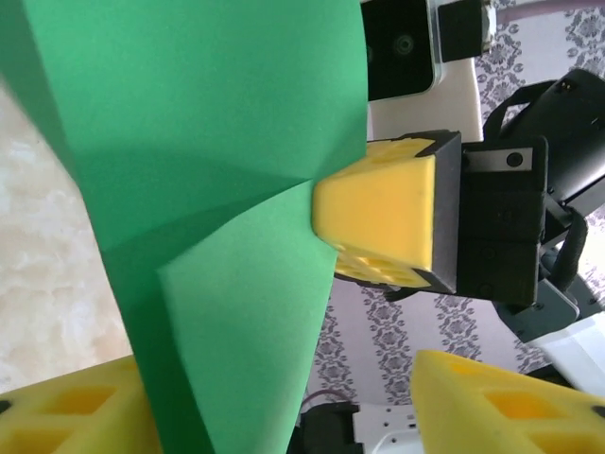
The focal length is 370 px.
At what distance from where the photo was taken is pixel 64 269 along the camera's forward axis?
0.27 meters

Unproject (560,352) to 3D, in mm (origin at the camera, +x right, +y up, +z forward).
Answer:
(215, -100, 300)

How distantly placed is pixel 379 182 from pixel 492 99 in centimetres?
63.2

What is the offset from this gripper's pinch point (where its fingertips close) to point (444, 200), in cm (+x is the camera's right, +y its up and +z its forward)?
(4.1, 4.3, 1.0)

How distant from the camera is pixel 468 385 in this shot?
7.1cm

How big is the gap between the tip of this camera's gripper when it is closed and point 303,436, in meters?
0.38

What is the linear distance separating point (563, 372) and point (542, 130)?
24.8cm

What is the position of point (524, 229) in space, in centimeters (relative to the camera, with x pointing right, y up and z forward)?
(7.9, 0.0, 12.8)

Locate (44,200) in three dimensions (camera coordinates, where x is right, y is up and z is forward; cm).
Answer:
(-17.9, 2.1, 26.2)

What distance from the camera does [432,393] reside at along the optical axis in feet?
0.27

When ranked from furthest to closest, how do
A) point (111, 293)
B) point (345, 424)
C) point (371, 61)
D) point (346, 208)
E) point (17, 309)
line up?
point (345, 424)
point (111, 293)
point (17, 309)
point (371, 61)
point (346, 208)

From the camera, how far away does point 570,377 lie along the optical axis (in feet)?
1.06

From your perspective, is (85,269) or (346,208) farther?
(85,269)

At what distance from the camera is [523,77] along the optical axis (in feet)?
1.93

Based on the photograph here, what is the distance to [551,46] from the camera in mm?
573

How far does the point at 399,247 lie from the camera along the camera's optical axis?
90mm

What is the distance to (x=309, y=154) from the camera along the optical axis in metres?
0.09

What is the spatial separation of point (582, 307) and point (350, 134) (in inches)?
9.96

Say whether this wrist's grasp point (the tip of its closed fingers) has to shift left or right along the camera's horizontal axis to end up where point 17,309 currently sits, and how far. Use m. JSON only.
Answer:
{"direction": "left", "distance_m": 0.172}

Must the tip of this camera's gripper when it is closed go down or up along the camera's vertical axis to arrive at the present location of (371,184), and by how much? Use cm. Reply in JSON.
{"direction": "up", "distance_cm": 4.5}

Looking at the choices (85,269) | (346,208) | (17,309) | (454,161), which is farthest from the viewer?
(85,269)

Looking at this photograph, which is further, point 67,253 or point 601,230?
point 601,230

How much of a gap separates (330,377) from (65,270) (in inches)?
26.17

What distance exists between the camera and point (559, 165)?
187mm

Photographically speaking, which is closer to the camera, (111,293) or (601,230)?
(111,293)

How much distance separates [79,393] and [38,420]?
0.01 meters

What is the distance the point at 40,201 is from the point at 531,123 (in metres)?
0.31
